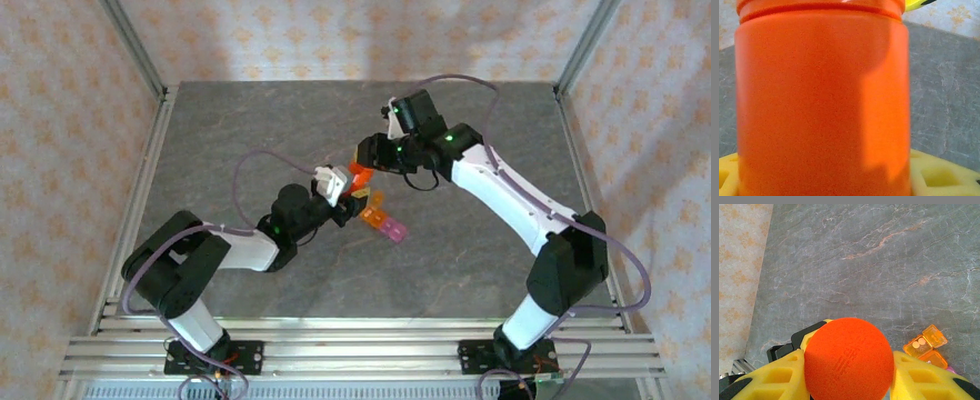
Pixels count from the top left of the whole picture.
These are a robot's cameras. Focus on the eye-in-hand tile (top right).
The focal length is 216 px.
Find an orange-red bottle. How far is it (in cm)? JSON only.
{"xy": [818, 108], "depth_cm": 4.9}
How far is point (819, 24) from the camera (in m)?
0.048
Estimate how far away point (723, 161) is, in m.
0.073
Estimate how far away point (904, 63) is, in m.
0.058
